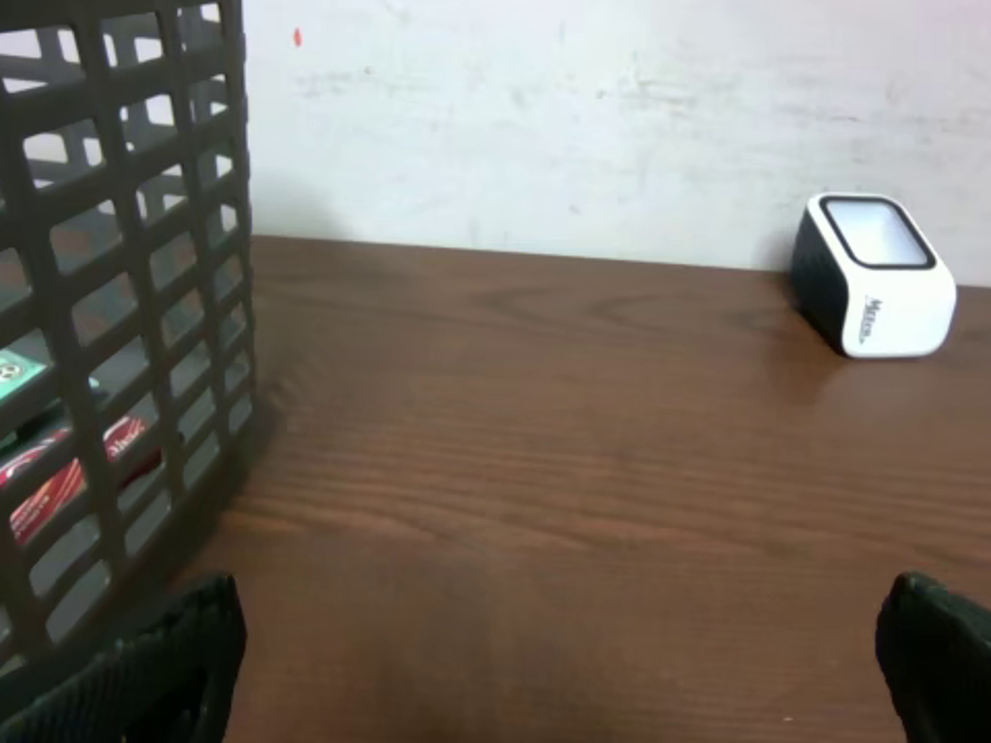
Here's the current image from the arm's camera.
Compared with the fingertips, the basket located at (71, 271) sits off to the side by 13 centimetres left.
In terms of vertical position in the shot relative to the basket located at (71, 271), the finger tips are further down.
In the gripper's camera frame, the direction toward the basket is up.
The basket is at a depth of 18 centimetres.
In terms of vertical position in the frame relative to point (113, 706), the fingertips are further up.
